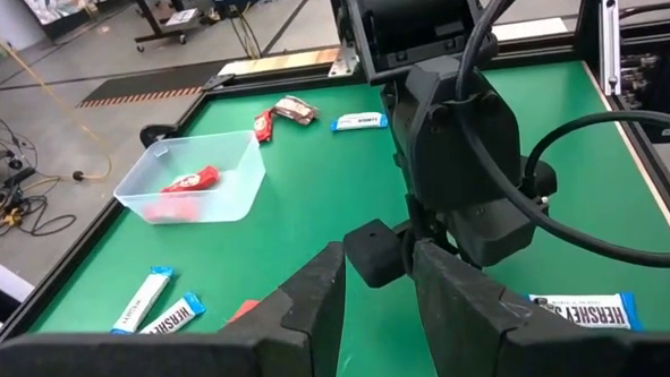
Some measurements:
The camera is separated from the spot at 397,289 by 36.5 cm.
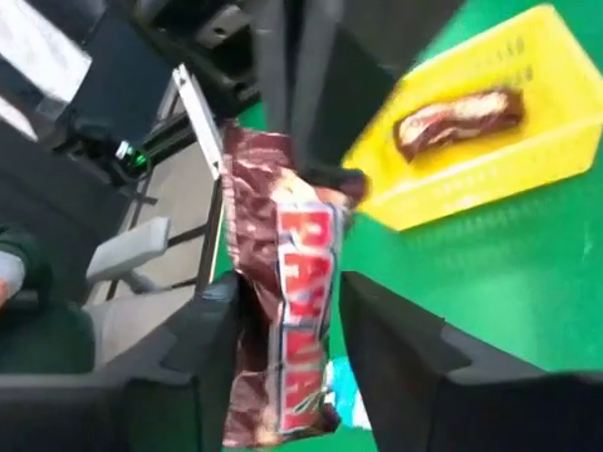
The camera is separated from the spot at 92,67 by 233.8 cm.
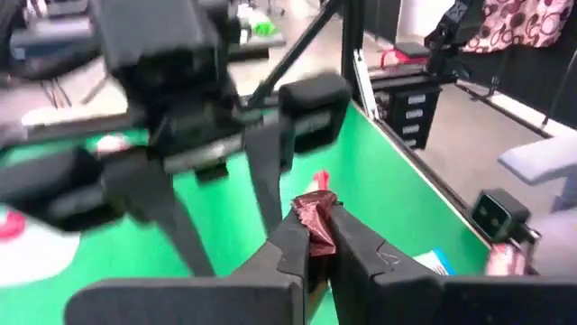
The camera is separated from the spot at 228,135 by 16.0 cm.
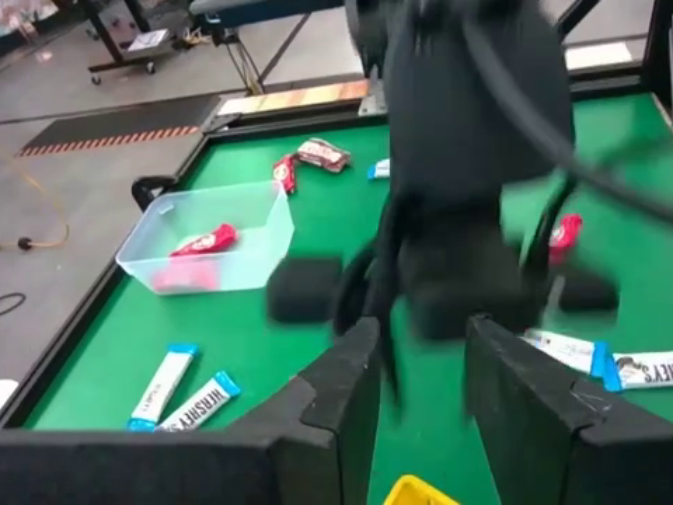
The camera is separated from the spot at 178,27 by 420.6 cm.
